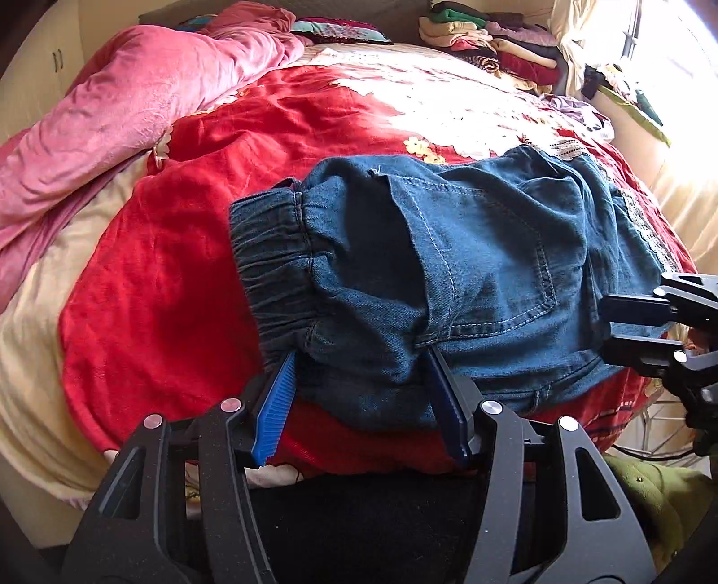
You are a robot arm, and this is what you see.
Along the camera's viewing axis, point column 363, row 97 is 28.7 centimetres out.
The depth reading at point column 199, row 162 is 18.5 centimetres.
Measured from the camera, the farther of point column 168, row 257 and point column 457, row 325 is point column 168, row 257.
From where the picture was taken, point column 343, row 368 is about 10.9 centimetres away.
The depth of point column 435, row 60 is 78.1 centimetres.
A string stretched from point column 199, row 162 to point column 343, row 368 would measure 20.0 centimetres.
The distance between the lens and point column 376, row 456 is 11.3 centimetres.
